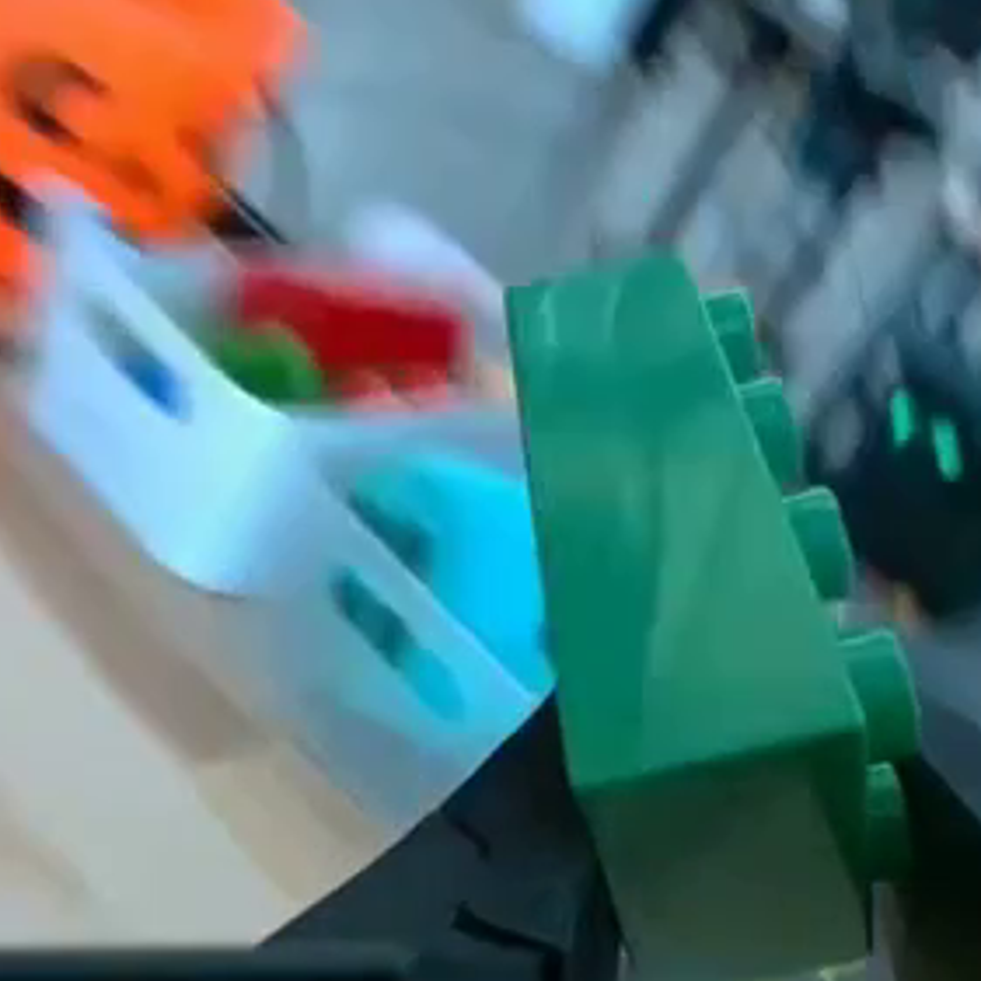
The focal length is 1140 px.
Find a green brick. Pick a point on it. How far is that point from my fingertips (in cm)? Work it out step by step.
Where the fingertips would meet: at (753, 720), depth ≈ 10.9 cm
Green brick: at (738, 710), depth ≈ 7.6 cm
Forward = object depth - fingertip depth = 7.6 - 10.9 = -3.3 cm
Right of the fingertips ≈ -0.4 cm
Down from the fingertips ≈ -0.6 cm
Total distance = √(forward² + right² + down²) = √((-3.3)² + (-0.4)² + (-0.6)²) = 3.4 cm
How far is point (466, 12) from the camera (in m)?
5.235
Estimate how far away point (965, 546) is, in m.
2.838
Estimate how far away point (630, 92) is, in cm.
437.1
